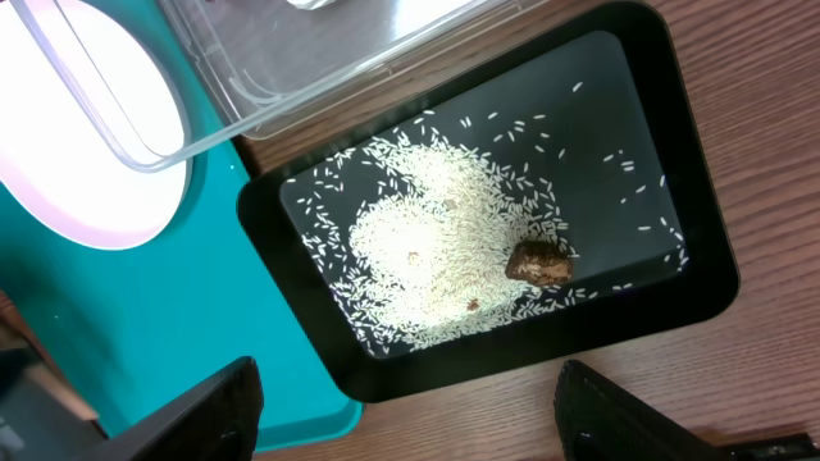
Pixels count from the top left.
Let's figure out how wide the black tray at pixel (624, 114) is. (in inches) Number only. 10.9
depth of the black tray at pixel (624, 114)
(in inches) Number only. 9.7
